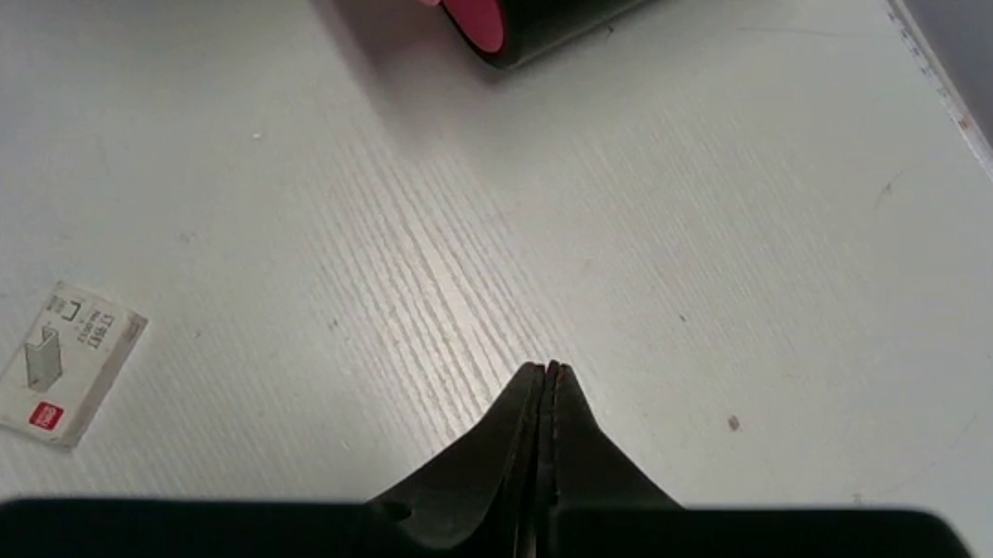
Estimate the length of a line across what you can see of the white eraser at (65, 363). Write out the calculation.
Real span ≈ 5.4 cm
Edges: (25, 433), (103, 300)
Apparent span = √((103 − 25)² + (433 − 300)²) = 154 px
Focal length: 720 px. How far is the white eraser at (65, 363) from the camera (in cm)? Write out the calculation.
Depth = focal length × real span / apparent span = 720 × 5.4 / 154 = 25.2 cm
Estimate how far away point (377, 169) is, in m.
0.324
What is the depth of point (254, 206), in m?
0.307
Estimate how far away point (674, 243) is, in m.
0.354
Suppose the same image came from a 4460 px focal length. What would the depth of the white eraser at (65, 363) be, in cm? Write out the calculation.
Depth = focal length × real span / apparent span = 4460 × 5.4 / 154 = 156.4 cm
